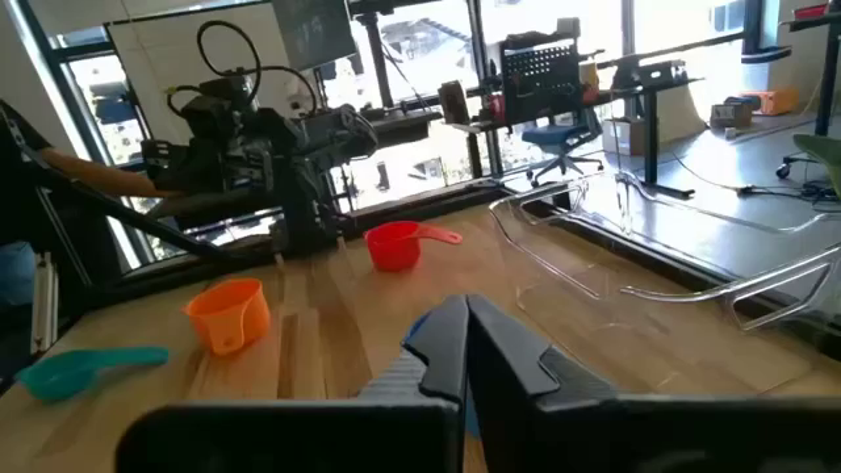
(1) distance gripper fingertips→the orange cup in millimeters?
Solution: 420 mm
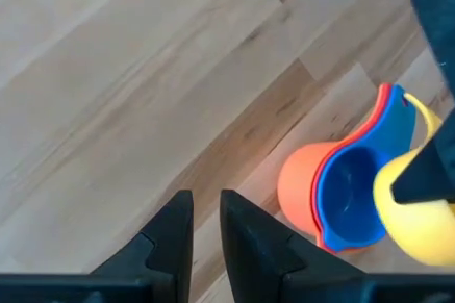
(2) distance gripper fingertips→the yellow cup in millimeters?
Solution: 145 mm
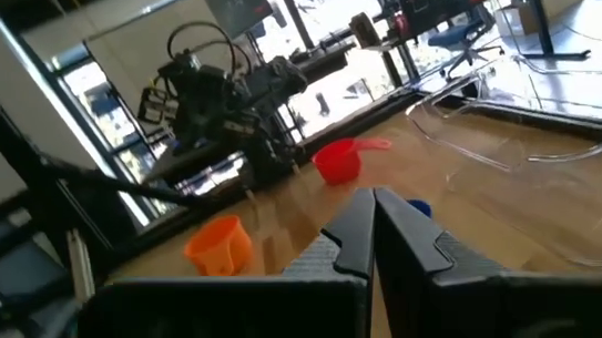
(3) distance gripper fingertips→the orange cup in millimeters?
Solution: 426 mm
